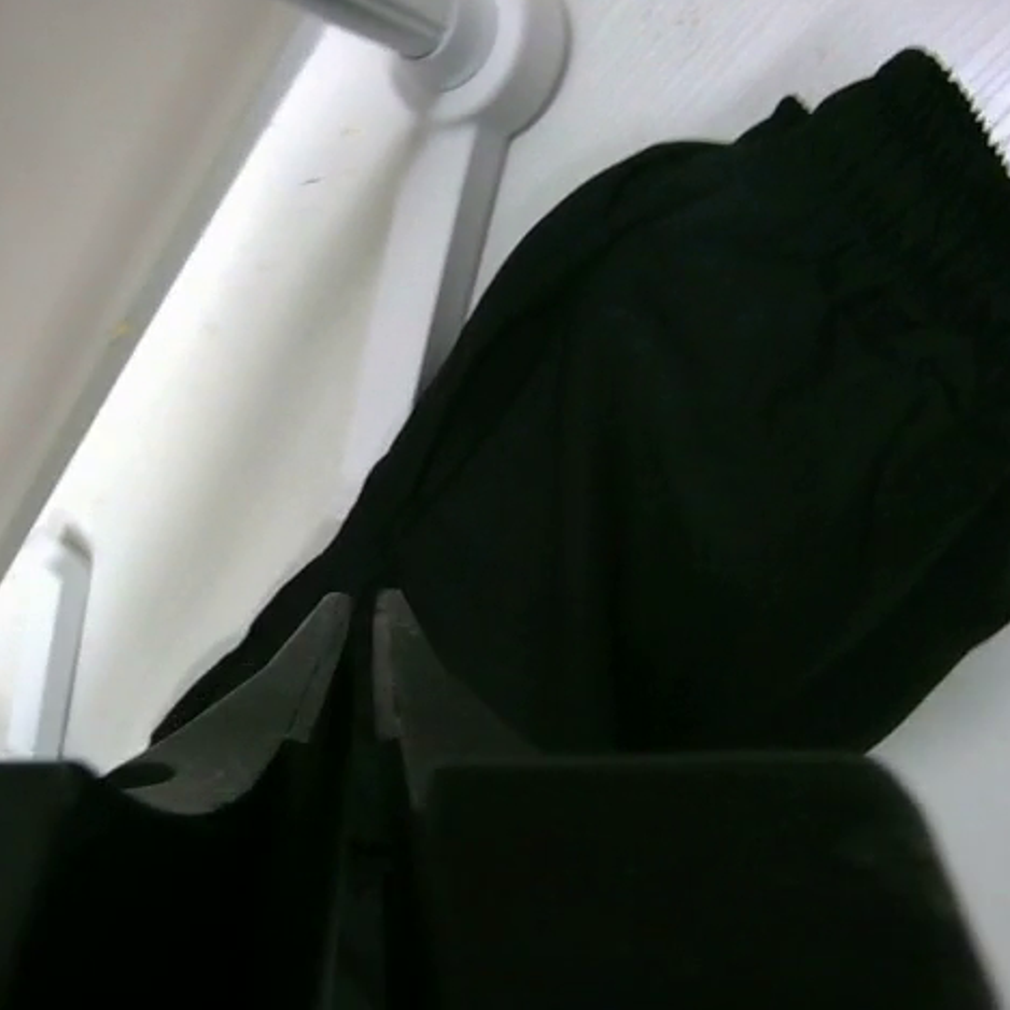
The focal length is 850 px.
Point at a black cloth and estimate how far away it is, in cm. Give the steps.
Pixel: (733, 461)
Endpoints: (463, 334), (933, 684)
Apparent size = √((933 − 463)² + (684 − 334)²) = 586 px
Real size ≈ 18.5 cm
Depth = focal length × real size ÷ apparent size = 850 × 18.5 ÷ 586 = 26.8 cm
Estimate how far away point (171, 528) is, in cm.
45.2
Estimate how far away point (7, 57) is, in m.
0.298
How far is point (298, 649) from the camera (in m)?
0.113
